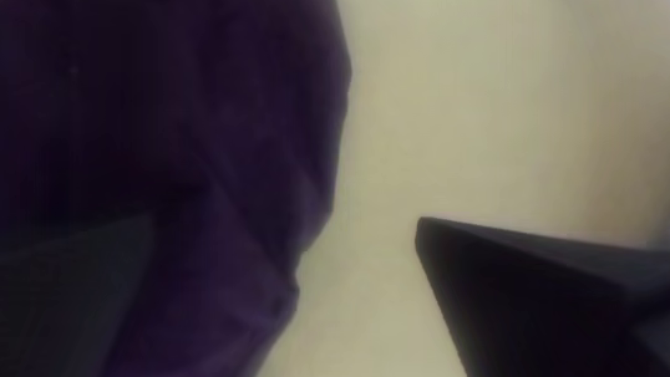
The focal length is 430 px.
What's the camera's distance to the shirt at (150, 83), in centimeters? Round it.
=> Its depth is about 19 centimeters.
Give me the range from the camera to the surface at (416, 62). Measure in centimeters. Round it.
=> It's 23 centimeters away.
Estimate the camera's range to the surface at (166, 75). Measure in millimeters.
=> Its depth is about 191 millimeters.
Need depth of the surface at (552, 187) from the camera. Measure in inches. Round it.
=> Estimated at 8 inches.
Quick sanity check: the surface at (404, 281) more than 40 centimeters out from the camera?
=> No
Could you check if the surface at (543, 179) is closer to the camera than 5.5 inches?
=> No
